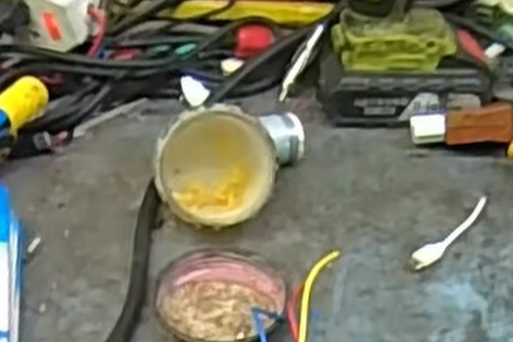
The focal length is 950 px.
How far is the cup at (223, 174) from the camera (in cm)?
49.2
